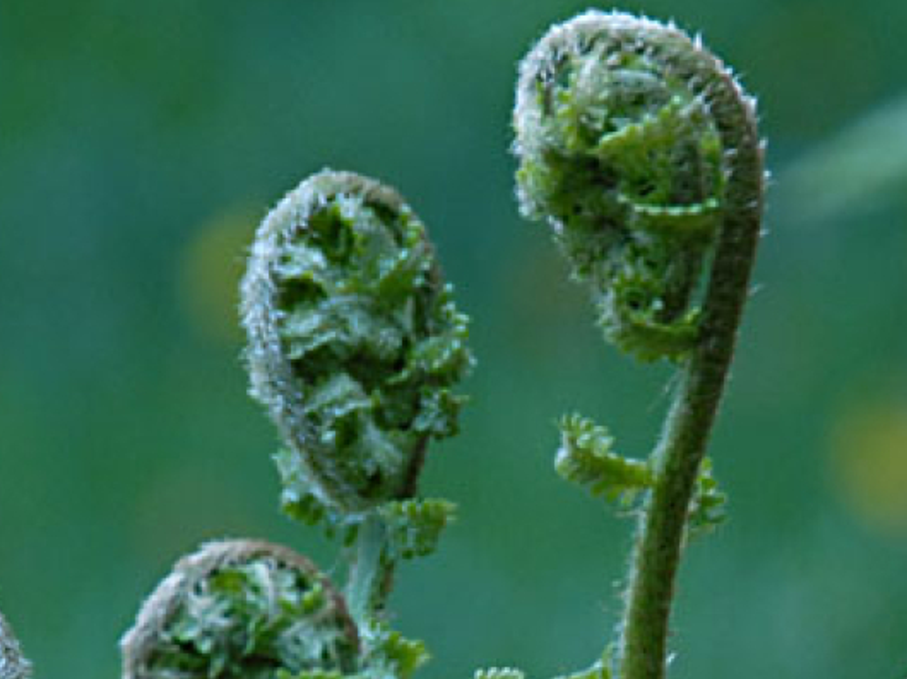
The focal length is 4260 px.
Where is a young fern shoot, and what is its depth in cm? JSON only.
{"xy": [293, 630], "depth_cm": 48.1}
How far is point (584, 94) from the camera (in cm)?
48.5
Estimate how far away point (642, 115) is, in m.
0.48
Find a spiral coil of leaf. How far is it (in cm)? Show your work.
Location: (351, 342)
Edges: (331, 170), (367, 507)
Apparent size = √((367 − 331)² + (507 − 170)²) = 339 px
Actual size ≈ 4.0 cm
Depth = focal length × actual size ÷ apparent size = 4260 × 4.0 ÷ 339 = 50.3 cm
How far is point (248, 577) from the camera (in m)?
0.48
